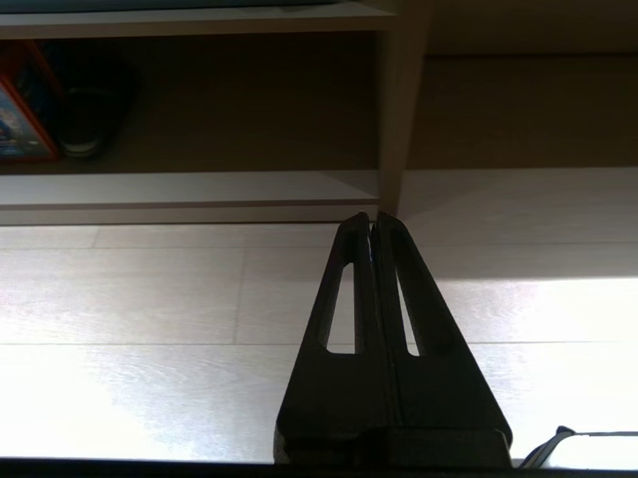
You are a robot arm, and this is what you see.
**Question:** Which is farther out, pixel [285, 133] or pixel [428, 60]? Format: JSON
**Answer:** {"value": "pixel [428, 60]"}

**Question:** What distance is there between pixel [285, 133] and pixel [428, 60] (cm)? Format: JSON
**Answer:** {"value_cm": 47.5}

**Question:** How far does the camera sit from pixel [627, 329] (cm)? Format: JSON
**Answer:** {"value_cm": 72.7}

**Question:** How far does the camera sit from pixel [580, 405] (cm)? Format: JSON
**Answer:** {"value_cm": 66.7}

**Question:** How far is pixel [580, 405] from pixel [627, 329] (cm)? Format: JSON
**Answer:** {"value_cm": 17.2}

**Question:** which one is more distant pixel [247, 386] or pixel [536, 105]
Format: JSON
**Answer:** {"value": "pixel [536, 105]"}

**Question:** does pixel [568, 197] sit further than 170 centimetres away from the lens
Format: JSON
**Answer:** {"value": false}

